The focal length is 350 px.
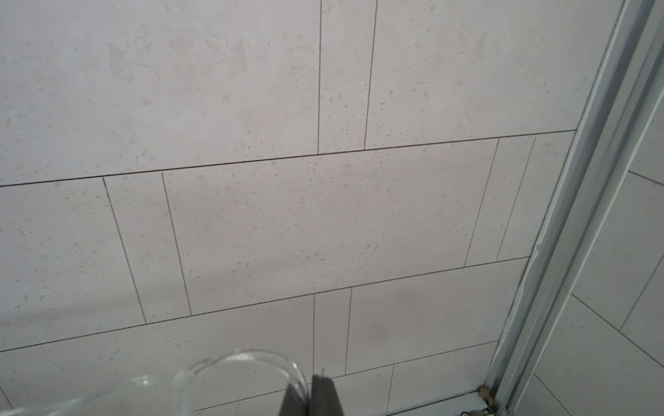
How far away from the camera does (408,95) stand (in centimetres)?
27.3

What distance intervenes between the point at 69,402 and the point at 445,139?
390 mm

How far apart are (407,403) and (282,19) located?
0.435 meters

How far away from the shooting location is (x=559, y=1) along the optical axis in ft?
0.873

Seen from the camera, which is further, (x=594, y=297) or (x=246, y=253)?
(x=594, y=297)

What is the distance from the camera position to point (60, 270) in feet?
0.800

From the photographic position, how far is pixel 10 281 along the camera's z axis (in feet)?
0.772

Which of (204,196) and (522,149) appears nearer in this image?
(204,196)

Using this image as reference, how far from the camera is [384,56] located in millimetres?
253

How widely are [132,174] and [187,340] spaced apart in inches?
6.07

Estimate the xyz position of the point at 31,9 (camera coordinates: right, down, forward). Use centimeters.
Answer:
(-16.1, -9.9, 17.2)

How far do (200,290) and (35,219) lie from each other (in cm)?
12.5

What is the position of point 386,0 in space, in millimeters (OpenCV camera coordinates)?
(37, -132, 235)

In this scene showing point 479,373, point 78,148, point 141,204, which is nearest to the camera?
point 78,148

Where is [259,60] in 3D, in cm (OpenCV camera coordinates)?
(-4.8, -9.1, 22.4)

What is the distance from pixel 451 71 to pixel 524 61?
62mm

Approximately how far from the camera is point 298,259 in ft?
1.016

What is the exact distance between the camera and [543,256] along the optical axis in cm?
37.7

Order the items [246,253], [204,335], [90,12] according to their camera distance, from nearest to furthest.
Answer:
[90,12], [246,253], [204,335]

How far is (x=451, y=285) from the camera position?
0.382 m

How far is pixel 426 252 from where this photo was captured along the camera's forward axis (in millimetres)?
352

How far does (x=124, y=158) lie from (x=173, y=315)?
135 mm

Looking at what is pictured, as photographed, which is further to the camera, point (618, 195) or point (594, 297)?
point (594, 297)
